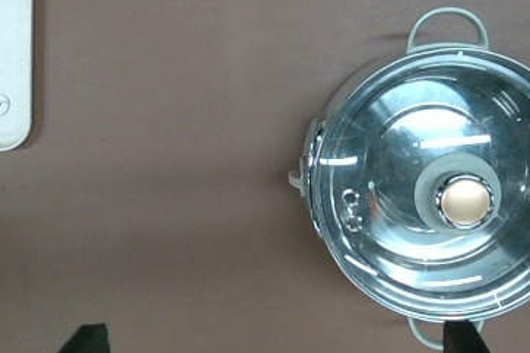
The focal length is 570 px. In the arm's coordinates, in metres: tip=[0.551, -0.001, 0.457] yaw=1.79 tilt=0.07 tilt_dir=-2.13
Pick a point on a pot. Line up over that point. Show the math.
Pot: pixel (457, 197)
Going straight down, the gripper lands at: (319, 166)
Offset right in the image: about 0.110 m
Offset up in the image: about -0.015 m
Image right, in the arm's axes = (cos(yaw), sin(yaw)) = (cos(1.79), sin(1.79)) = (-0.217, 0.976)
Image up, in the arm's axes = (-sin(yaw), cos(yaw)) = (-0.976, -0.217)
Move = offset right * image right + offset up * image up = 0.110 * (-0.217, 0.976) + (-0.015) * (-0.976, -0.217) = (-0.009, 0.111) m
Goal = tip + move = (0.551, -0.001) + (-0.009, 0.111) = (0.542, 0.110) m
Distance to move = sqrt((-0.009)^2 + 0.111^2) = 0.111 m
Lined up to begin with (within 0.02 m)? 0.111 >= 0.02, so no
